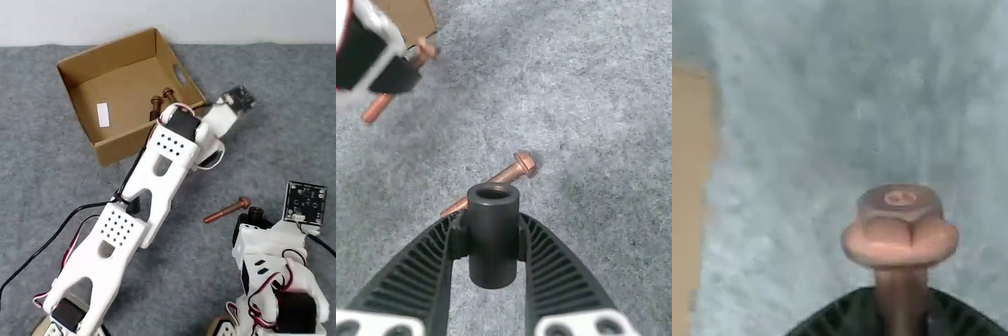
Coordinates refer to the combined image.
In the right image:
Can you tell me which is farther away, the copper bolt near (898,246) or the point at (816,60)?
The point at (816,60)
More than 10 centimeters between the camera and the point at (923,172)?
Yes
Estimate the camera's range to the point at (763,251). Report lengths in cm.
Approx. 17.4 centimeters
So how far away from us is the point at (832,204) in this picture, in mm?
Approx. 167 millimeters
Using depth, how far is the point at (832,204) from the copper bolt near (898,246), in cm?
Approx. 6.3 centimeters
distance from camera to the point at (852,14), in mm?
Approx. 162 millimeters
